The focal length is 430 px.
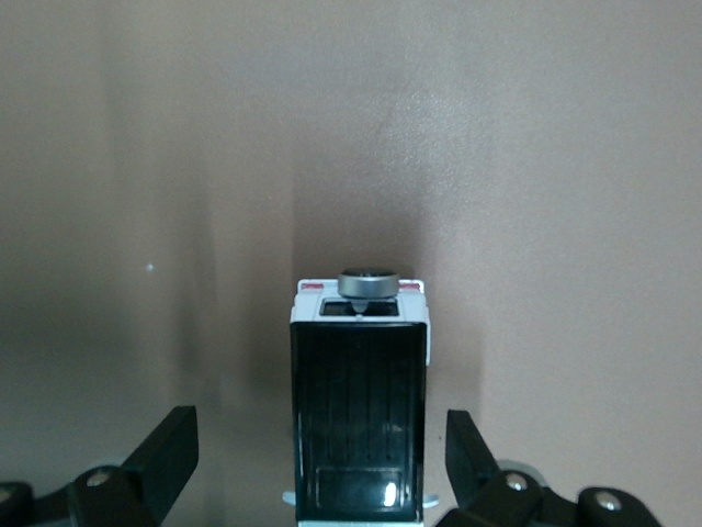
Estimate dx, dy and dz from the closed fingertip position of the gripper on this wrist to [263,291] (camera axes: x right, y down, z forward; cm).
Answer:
(-2.7, -4.9, 1.5)

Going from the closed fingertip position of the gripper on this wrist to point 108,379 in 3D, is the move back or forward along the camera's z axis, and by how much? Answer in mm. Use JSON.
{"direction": "forward", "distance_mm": 23}

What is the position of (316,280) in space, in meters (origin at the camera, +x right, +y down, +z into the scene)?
(-0.015, 0.006, 0.168)

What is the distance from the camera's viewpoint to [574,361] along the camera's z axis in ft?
0.590

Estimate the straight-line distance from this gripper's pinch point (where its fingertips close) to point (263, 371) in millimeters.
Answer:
37

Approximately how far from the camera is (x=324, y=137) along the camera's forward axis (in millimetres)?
170

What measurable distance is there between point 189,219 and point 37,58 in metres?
0.086

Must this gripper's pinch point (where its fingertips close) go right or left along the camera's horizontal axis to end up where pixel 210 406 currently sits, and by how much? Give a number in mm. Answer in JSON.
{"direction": "left", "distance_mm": 53}

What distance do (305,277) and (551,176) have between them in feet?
0.353

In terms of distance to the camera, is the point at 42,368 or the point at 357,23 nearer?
the point at 357,23

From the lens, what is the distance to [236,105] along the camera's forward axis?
16.9 cm

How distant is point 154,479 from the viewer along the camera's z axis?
117 millimetres

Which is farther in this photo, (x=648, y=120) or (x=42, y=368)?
(x=42, y=368)

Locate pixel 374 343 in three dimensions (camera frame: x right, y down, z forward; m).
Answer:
(0.007, 0.025, 0.134)

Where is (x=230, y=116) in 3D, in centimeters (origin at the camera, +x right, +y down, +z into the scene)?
(-4.9, -5.9, 17.0)

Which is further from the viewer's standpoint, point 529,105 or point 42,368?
point 42,368

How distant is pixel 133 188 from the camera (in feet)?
0.573

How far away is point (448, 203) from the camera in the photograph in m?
0.172

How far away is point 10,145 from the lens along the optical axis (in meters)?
0.174

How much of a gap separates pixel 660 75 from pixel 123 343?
0.245m

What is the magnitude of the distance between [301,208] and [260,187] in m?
0.019

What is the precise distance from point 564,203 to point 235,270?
13.8 centimetres

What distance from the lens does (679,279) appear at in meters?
0.174

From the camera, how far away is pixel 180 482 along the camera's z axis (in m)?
0.135

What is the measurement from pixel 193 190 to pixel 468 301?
12.3 centimetres
